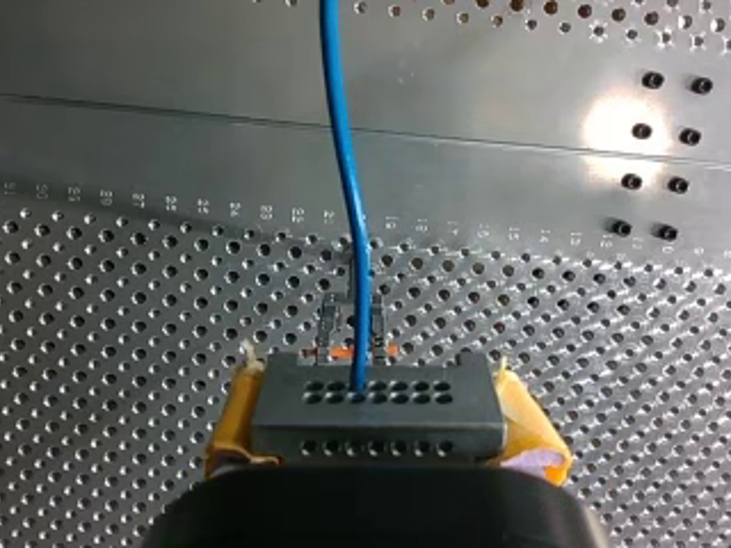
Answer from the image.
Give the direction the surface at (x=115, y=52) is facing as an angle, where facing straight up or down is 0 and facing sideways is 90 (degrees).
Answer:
0 degrees
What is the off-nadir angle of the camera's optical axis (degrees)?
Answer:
16 degrees
